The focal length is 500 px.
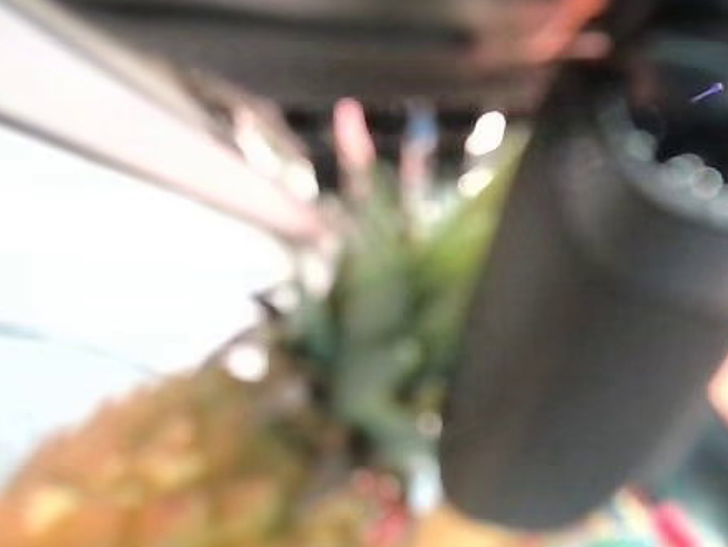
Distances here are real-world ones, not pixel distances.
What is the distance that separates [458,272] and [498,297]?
0.161 ft

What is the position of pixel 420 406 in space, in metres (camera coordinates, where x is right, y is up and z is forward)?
(0.012, -0.028, 0.108)

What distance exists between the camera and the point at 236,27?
0.055 metres

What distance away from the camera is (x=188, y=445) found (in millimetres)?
112

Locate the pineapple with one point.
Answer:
[123, 509]

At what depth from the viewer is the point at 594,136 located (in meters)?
0.045

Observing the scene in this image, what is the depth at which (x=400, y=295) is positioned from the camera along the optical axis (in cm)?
11.3

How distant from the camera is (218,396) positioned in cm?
11.7

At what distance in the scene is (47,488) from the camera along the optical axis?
113 millimetres

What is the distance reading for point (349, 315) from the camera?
0.372ft

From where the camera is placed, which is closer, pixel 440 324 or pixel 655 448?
pixel 655 448

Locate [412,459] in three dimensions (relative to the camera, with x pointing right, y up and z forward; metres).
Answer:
(0.010, -0.039, 0.108)

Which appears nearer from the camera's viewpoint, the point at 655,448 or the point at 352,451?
the point at 655,448

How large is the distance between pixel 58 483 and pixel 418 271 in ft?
0.278

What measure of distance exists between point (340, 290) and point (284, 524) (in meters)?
0.047

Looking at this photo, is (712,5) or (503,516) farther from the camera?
(503,516)

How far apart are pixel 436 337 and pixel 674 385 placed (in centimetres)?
5.9

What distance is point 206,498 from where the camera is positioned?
10.5 centimetres
